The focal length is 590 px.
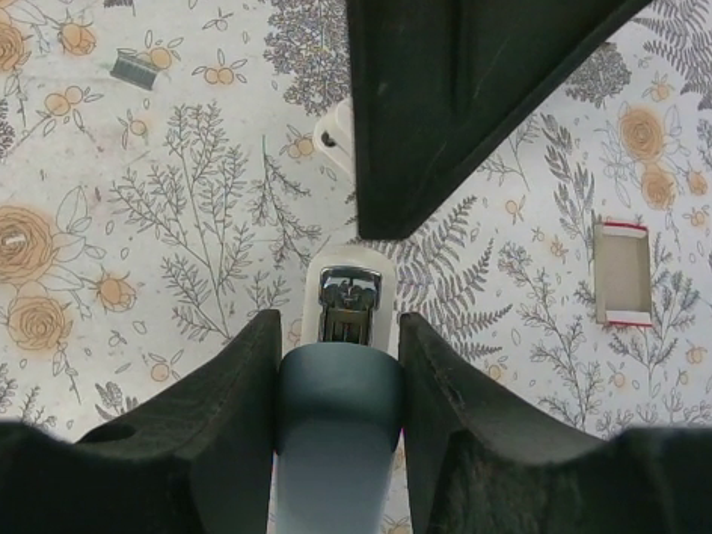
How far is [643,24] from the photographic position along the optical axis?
17.41 inches

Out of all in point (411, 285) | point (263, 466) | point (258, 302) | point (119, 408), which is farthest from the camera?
point (411, 285)

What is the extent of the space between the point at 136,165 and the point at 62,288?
0.246 ft

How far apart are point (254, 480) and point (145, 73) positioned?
280 millimetres

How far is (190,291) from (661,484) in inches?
11.82

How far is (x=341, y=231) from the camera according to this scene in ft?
1.134

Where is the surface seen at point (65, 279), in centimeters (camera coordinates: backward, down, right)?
(-29.6, 0.6, -14.8)

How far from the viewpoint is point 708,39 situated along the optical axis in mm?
461

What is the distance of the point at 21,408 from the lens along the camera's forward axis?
28.3cm

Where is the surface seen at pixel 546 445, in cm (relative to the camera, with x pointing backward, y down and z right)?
(-6.9, 2.1, 2.2)

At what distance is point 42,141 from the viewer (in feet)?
0.987

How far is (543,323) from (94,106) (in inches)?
11.65

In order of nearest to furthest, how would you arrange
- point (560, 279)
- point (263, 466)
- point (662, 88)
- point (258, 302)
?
point (263, 466) < point (258, 302) < point (560, 279) < point (662, 88)

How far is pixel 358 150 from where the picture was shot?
5.22 inches

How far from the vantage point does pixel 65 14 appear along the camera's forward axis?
31.2 cm

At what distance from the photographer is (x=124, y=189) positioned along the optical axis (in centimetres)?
31.1

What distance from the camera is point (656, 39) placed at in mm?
444

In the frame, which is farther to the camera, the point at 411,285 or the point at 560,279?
the point at 560,279

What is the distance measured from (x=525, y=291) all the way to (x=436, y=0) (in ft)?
0.942

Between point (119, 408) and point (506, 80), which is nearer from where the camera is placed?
point (506, 80)

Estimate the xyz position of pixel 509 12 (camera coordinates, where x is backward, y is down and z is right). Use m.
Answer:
(-0.116, -0.050, 0.030)

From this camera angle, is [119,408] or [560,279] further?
[560,279]

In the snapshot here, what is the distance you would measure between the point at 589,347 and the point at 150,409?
355 millimetres
